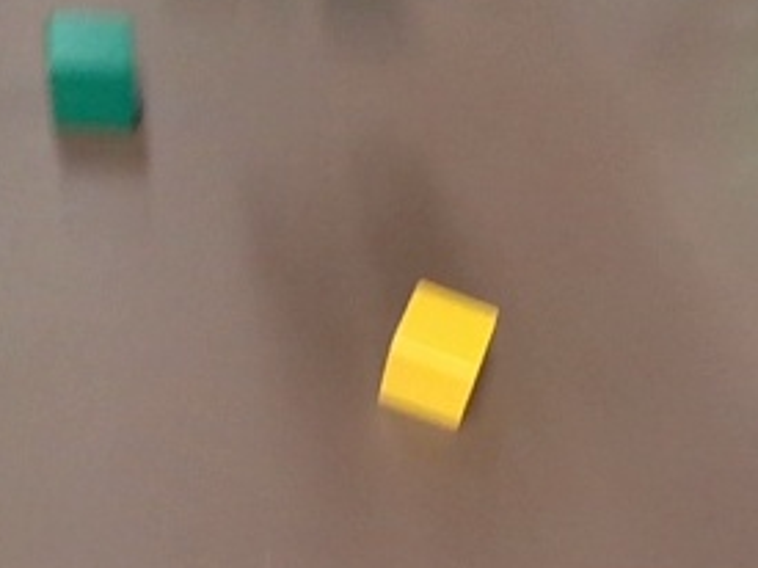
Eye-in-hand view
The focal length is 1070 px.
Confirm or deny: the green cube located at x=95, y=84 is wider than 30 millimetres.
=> Yes
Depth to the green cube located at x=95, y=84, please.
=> 0.653 metres
